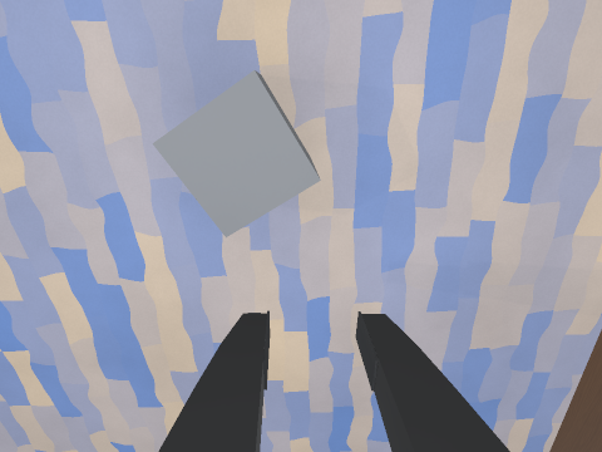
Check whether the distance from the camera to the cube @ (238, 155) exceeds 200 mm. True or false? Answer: False.
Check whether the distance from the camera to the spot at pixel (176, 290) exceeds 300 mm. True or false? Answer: False.
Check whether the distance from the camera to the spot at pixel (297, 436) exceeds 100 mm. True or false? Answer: True.
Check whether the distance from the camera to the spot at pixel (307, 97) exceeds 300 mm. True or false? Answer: False.
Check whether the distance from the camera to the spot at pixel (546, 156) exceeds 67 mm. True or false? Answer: True.
